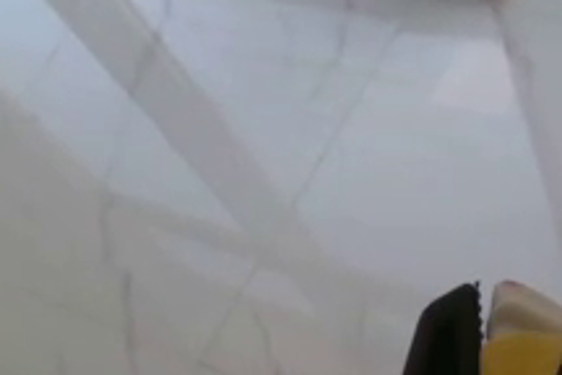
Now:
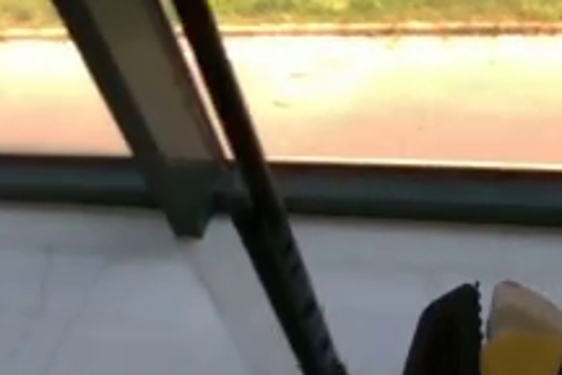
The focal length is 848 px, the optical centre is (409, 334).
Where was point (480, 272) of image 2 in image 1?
out of view
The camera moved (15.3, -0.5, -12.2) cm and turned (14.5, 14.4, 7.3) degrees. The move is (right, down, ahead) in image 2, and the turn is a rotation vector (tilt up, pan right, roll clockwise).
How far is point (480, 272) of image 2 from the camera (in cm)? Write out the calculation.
Match in image 1: out of view, so can't triangulate
Depth by eye ≈ 128.8 cm
